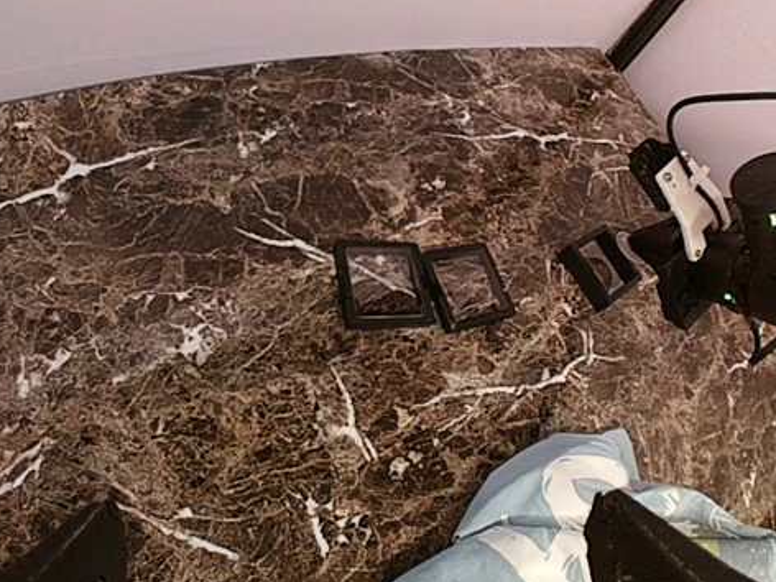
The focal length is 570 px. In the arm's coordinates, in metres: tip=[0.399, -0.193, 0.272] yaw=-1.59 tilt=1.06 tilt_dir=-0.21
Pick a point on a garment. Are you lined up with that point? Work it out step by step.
Garment: pixel (512, 579)
Going straight down, the gripper lands at: (208, 570)
Offset right in the picture ≈ 0.180 m
Offset up in the picture ≈ -0.012 m
Picture right, in the arm's axes = (cos(yaw), sin(yaw)) = (cos(-1.59), sin(-1.59)) = (-0.019, -1.000)
Picture up, in the arm's axes = (-sin(yaw), cos(yaw)) = (1.000, -0.019)
Move = offset right × picture right + offset up × picture up = 0.180 × (-0.019, -1.000) + (-0.012) × (1.000, -0.019) = (-0.015, -0.180) m
Target = tip + move = (0.399, -0.193) + (-0.015, -0.180) = (0.384, -0.373) m
Distance to move = √((-0.015)² + (-0.180)²) = 0.181 m
Lined up (within 0.02 m)? 0.181 ≥ 0.02, so no
